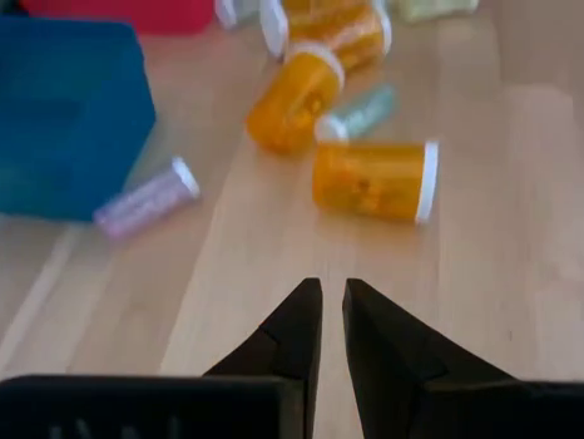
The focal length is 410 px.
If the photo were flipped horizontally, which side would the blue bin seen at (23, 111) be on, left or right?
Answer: Right
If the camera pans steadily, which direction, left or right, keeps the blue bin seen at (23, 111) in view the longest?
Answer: Left
